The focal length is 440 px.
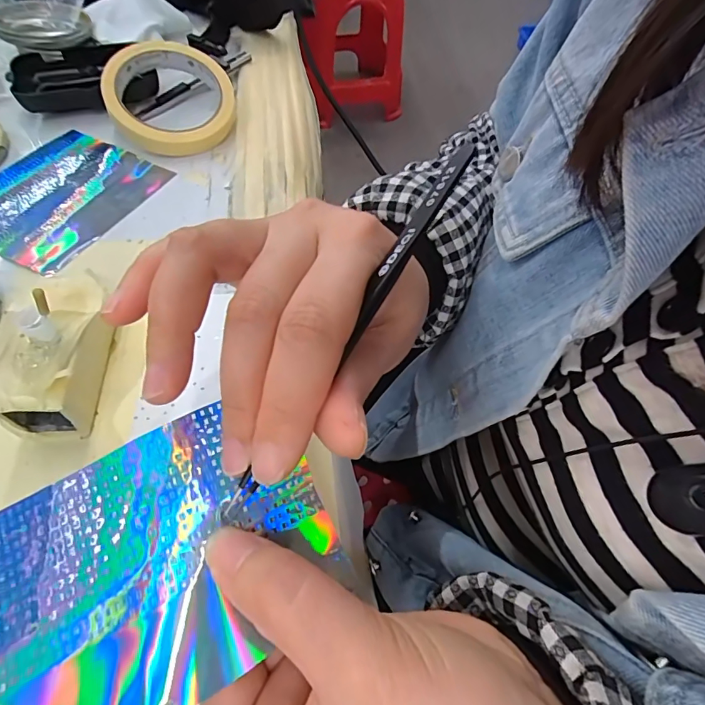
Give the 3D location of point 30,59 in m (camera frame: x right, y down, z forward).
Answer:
(-0.269, -0.243, 0.353)

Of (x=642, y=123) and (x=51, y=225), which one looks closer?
(x=642, y=123)

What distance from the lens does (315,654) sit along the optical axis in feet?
0.341

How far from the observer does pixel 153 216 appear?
307 millimetres

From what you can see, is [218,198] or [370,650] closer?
[370,650]

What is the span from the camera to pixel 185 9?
1.450 feet

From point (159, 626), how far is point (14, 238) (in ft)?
0.937

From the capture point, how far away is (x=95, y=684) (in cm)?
11.3

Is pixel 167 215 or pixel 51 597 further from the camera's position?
pixel 167 215

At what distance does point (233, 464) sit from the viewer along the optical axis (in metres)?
0.130

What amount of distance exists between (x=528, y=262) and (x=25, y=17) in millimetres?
498

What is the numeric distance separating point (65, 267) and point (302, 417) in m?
0.244

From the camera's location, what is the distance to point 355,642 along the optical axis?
0.350 feet

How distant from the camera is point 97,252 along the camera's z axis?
285 millimetres

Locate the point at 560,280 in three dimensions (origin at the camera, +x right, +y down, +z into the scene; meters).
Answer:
(0.089, -0.031, 0.192)

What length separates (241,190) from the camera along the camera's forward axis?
32.3cm

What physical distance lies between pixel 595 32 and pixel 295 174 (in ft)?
0.692

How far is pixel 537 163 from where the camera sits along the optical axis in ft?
0.664

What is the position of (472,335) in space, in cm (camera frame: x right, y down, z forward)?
(6.3, -0.9, 23.7)

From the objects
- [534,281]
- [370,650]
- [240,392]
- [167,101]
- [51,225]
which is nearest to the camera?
[370,650]

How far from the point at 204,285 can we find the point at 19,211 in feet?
0.873

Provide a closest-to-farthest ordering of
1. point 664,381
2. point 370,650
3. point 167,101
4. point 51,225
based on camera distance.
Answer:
point 370,650, point 664,381, point 51,225, point 167,101

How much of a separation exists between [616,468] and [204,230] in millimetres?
161
